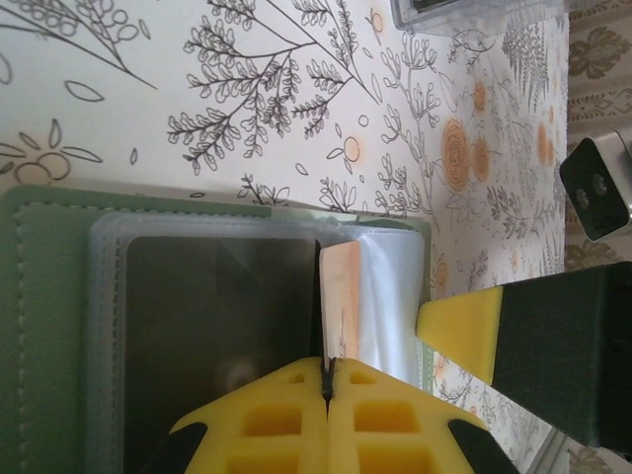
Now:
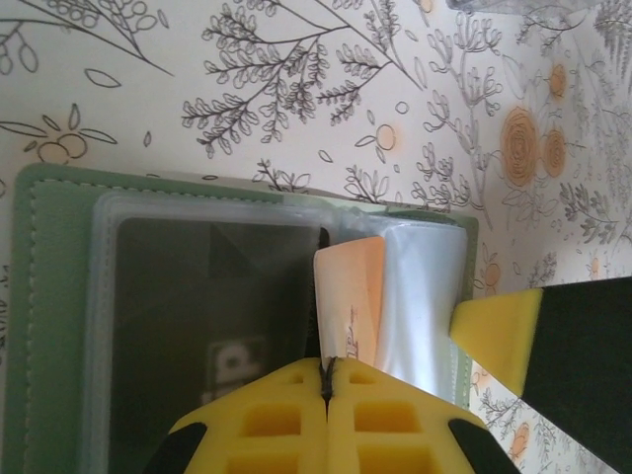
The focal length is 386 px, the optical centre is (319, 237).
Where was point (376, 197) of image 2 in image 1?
[346, 207]
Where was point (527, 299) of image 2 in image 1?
[490, 297]
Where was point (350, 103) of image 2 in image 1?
[320, 116]
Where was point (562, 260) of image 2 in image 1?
[491, 255]
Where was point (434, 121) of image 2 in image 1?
[390, 133]
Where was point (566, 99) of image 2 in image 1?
[486, 112]
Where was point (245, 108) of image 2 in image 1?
[227, 122]
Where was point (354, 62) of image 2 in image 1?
[321, 77]
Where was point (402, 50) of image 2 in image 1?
[361, 67]
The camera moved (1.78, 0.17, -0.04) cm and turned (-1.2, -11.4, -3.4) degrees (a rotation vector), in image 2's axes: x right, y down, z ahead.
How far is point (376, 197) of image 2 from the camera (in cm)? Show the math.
In image 1: (346, 207)
Lens distortion: small
Without the rotation = (346, 207) rotated by (1.2, 11.4, 3.4) degrees = (427, 202)
Shift in x = 427 - 376 = 51 px
Pixels from centre = 427 - 319 = 108 px
Depth = (focal length × move right - pixels from centre × move ahead) / shift = (386 × 1.78 - 108 × (-0.04)) / 51 = (687.08 - (-4.32)) / 51 = 691.4 / 51 = 13.6 cm
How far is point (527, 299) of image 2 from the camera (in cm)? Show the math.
In image 1: (490, 297)
Lens distortion: small
Without the rotation = (490, 297) rotated by (1.2, 11.4, 3.4) degrees = (587, 309)
Shift in x = 587 - 527 = 60 px
Pixels from centre = 587 - 319 = 268 px
Depth = (focal length × move right - pixels from centre × move ahead) / shift = (386 × 1.78 - 268 × (-0.04)) / 60 = (687.08 - (-10.72)) / 60 = 697.8 / 60 = 11.6 cm
